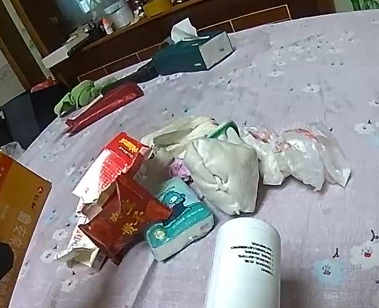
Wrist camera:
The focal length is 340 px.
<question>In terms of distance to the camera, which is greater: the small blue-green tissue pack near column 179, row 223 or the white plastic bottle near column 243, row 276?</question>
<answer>The small blue-green tissue pack is more distant.</answer>
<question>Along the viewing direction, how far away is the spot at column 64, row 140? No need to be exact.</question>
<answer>Estimated at 66 cm.</answer>
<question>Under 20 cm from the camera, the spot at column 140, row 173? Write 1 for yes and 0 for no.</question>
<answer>0</answer>
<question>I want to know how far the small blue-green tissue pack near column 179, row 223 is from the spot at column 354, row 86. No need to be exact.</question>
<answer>I'd say 27 cm.</answer>
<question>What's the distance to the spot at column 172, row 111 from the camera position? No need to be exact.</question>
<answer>I'd estimate 52 cm.</answer>
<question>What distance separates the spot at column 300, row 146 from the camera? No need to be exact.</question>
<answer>24 cm from the camera.</answer>
